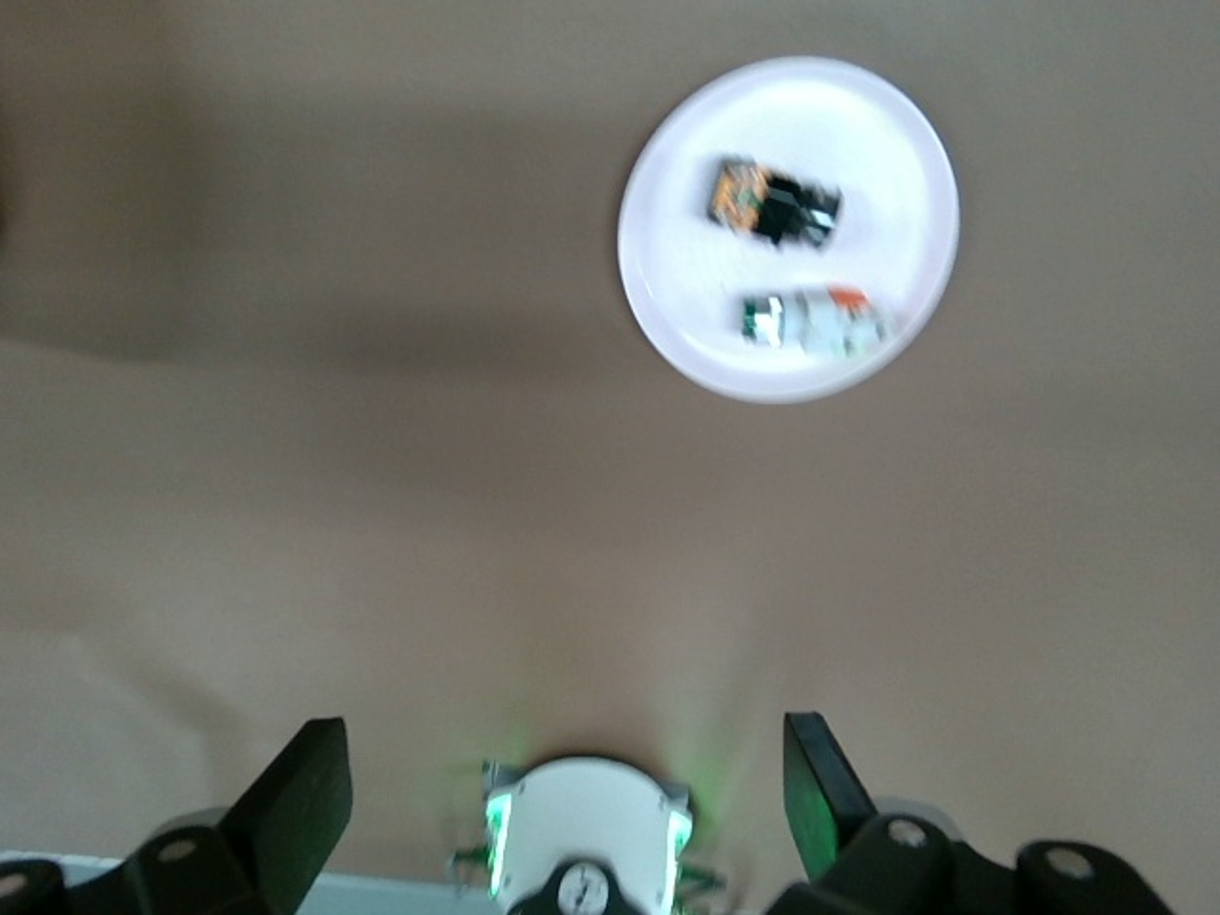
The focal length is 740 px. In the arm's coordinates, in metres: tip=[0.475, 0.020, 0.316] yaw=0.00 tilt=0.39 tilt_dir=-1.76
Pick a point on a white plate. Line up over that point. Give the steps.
White plate: pixel (820, 119)
Spot straight below the gripper: (630, 306)
Offset right in the picture ~ 0.099 m
Offset up in the picture ~ 0.104 m
Picture right, in the arm's axes = (cos(yaw), sin(yaw)) = (cos(0.00), sin(0.00)) = (1.000, 0.000)
Picture up, in the arm's axes = (-sin(yaw), cos(yaw)) = (0.000, 1.000)
Move = offset right * picture right + offset up * picture up = 0.099 * (1.000, 0.000) + 0.104 * (0.000, 1.000) = (0.099, 0.104) m
Target = tip + move = (0.475, 0.020) + (0.099, 0.104) = (0.574, 0.124) m
Distance to move = sqrt(0.099**2 + 0.104**2) = 0.144 m
Lined up before the move (within 0.02 m)? 0.144 >= 0.02, so no
